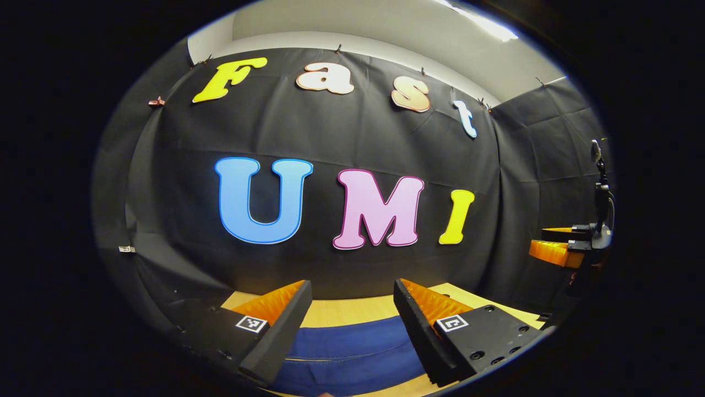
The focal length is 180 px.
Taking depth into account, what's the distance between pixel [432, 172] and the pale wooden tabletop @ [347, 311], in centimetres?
About 72.9 cm, straight-line.
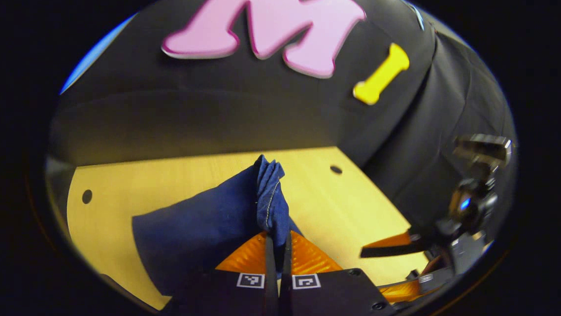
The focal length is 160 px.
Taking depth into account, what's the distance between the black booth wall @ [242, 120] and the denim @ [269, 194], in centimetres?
About 24.6 cm, straight-line.
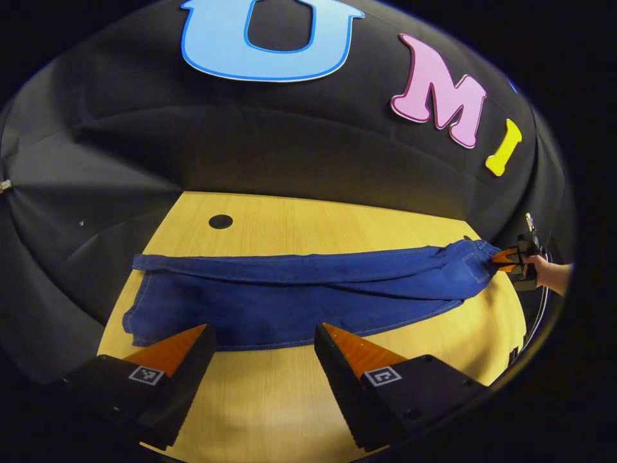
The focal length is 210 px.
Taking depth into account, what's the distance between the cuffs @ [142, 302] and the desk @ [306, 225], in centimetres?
About 38.3 cm, straight-line.
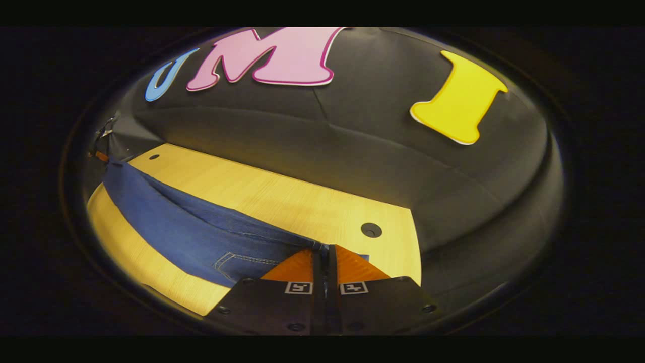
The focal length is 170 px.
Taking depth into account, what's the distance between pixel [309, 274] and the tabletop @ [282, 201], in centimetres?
About 33.2 cm, straight-line.
